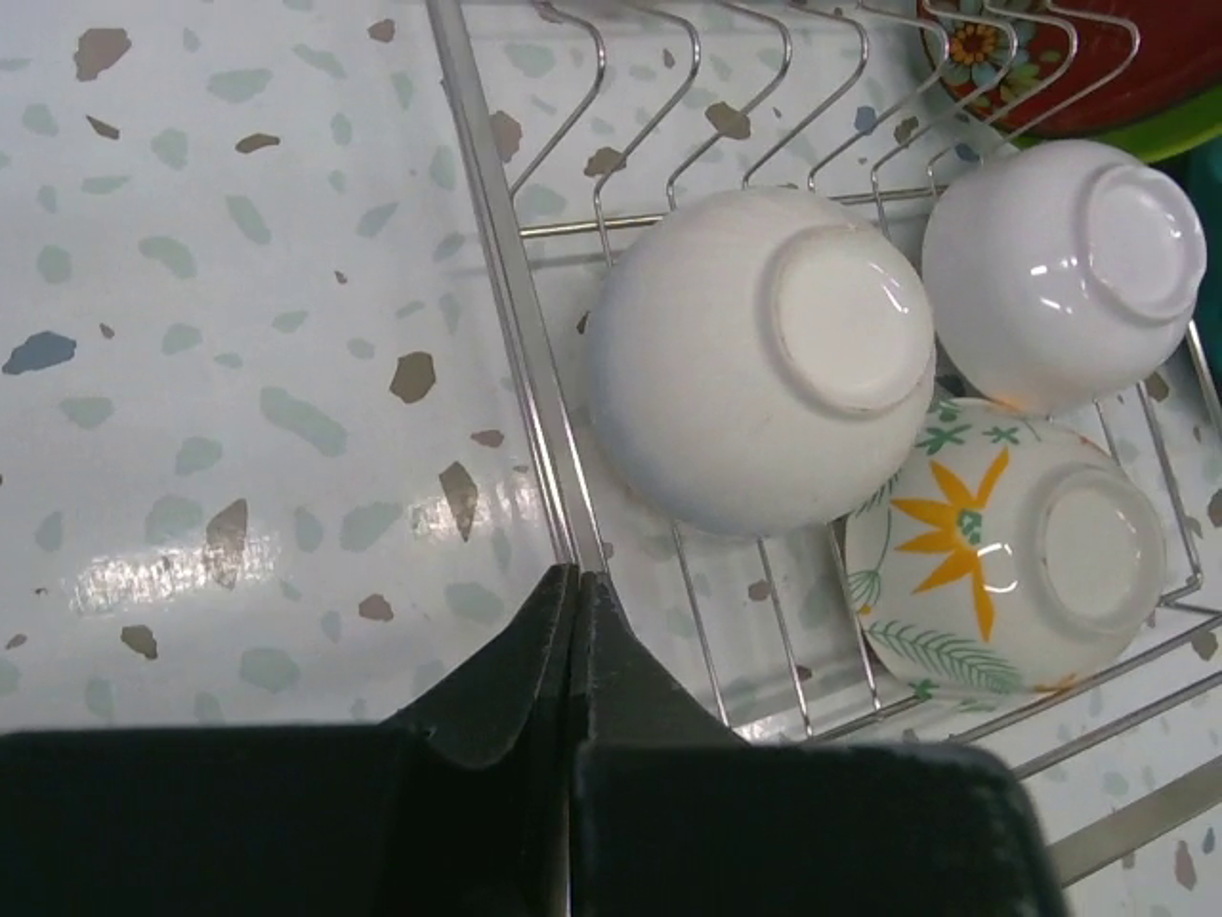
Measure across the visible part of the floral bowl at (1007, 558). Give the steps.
Real size ≈ 10.6 cm
Edge pixels: (911, 683), (1092, 443)
Apparent size = √((1092 - 911)² + (683 - 443)²) = 301 px
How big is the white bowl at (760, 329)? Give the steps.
Real size ≈ 10.3 cm
Edge pixels: (759, 190), (759, 535)
Apparent size = 535 - 190 = 345 px
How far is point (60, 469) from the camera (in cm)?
22.1
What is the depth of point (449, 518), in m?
0.255
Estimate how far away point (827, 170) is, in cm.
32.8
